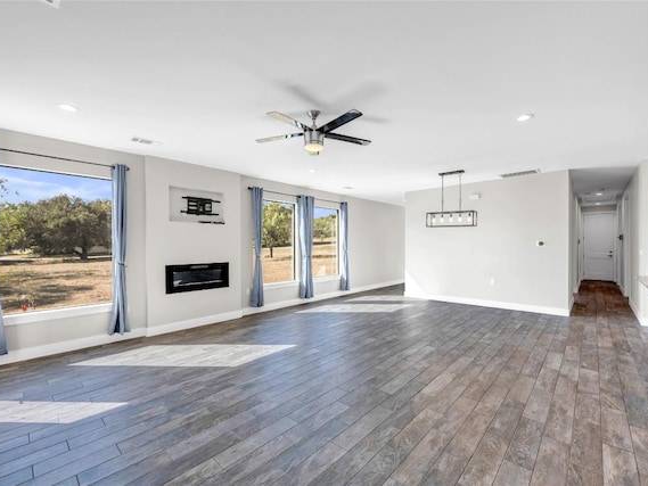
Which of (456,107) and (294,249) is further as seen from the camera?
(294,249)

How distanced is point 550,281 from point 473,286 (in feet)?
4.74

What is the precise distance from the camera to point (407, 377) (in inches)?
126

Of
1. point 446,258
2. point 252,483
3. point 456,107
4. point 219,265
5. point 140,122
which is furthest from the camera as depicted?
point 446,258

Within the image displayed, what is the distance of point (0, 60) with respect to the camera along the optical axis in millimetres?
2342

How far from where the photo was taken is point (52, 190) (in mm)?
4321

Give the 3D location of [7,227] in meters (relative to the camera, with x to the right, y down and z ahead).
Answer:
(-3.90, -0.20, 4.03)

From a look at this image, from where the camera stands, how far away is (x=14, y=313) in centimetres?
399

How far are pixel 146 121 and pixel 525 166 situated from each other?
18.7ft

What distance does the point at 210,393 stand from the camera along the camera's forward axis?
118 inches

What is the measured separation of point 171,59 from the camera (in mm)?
2289

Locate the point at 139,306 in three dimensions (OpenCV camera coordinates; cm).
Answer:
(-281, 98, 489)

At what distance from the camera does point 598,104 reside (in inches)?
110

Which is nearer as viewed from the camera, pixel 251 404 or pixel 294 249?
pixel 251 404

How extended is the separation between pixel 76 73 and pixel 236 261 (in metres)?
3.89

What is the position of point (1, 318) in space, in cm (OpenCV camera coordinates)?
(-372, 87, 378)

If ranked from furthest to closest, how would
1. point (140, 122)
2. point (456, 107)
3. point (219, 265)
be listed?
1. point (219, 265)
2. point (140, 122)
3. point (456, 107)

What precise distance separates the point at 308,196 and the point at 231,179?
199 cm

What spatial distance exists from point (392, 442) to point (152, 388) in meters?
2.36

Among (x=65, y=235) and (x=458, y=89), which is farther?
(x=65, y=235)

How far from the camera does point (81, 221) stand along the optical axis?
4.56m

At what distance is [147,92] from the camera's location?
9.24 ft

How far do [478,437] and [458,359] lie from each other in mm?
1527
